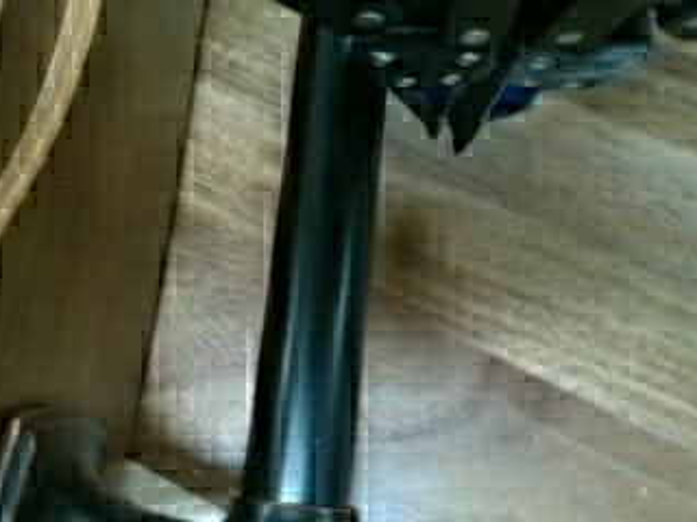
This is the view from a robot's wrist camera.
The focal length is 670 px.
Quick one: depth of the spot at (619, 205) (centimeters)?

21.1 cm.

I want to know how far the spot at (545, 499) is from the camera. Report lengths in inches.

7.4 in.

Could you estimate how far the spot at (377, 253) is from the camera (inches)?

8.1 in.

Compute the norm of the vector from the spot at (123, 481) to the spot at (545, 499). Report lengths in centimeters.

11.8 cm.

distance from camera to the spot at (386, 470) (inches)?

7.5 in.

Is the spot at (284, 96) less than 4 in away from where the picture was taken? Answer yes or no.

No.

